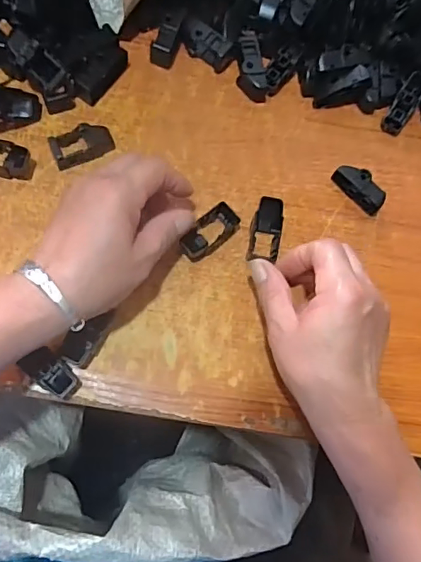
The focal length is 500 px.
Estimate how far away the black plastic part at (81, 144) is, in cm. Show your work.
Edges: (53, 156), (110, 132)
True size ≈ 5.0 cm
Size in the image = √((110 − 53)² + (156 − 132)²) = 62 px
Depth = focal length × true size / size in the image = 500 × 5.0 / 62 = 40.3 cm
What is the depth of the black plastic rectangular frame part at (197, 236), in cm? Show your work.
Edges: (183, 254), (233, 210)
True size ≈ 5.2 cm
Size in the image = √((233 − 183)² + (254 − 210)²) = 67 px
Depth = focal length × true size / size in the image = 500 × 5.2 / 67 = 38.8 cm
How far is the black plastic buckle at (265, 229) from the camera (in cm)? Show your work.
Edges: (270, 196), (262, 259)
True size ≈ 5.0 cm
Size in the image = √((270 − 262)² + (259 − 196)²) = 64 px
Depth = focal length × true size / size in the image = 500 × 5.0 / 64 = 39.1 cm
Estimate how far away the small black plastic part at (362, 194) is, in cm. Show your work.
Edges: (339, 166), (382, 206)
True size ≈ 4.8 cm
Size in the image = √((382 − 339)² + (206 − 166)²) = 59 px
Depth = focal length × true size / size in the image = 500 × 4.8 / 59 = 40.7 cm
